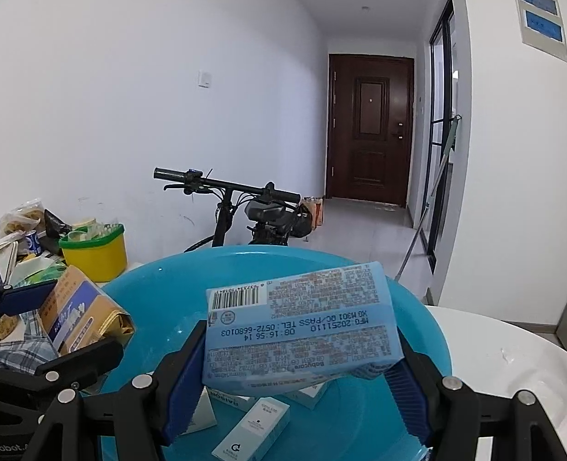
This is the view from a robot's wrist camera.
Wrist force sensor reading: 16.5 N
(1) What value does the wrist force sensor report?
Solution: 16.5 N
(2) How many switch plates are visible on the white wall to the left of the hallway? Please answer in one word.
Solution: One
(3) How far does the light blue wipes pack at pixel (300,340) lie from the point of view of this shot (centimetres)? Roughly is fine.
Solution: 9 centimeters
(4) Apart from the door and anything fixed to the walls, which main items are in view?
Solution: A large round basin, a packet with printed text, small boxes, a yellow container and a set of handlebars are in view.
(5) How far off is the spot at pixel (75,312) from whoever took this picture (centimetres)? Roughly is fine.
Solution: 14 centimeters
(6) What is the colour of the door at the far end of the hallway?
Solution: Dark brown
